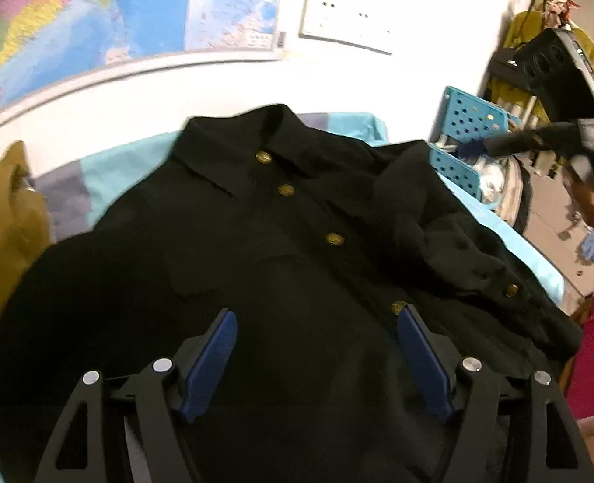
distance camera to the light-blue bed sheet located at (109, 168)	27.6 cm.
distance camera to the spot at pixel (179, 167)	28.6 cm.
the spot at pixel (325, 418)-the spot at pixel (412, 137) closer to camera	The spot at pixel (325, 418).
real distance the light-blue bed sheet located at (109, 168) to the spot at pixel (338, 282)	31.4 cm.
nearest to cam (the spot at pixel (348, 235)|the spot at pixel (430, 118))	The spot at pixel (348, 235).
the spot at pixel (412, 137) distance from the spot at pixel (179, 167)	69.6 cm.
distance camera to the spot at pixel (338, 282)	20.3 cm.
